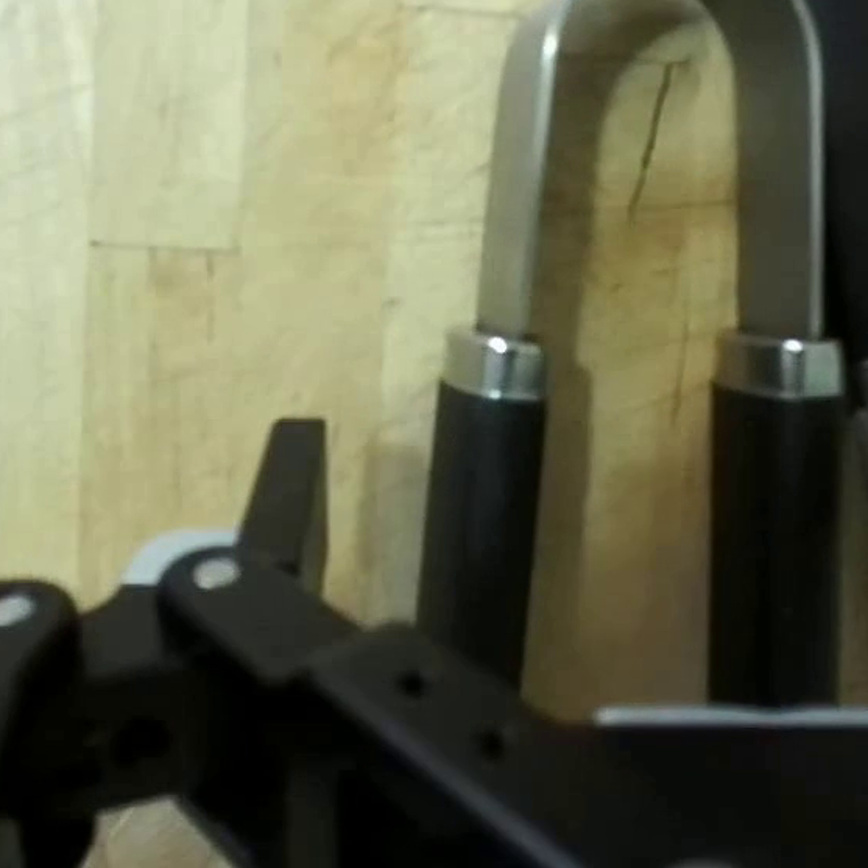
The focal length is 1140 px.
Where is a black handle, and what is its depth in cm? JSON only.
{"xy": [479, 530], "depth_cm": 16.6}
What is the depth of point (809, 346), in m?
0.16
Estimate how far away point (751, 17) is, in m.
0.17
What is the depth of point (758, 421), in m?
0.17
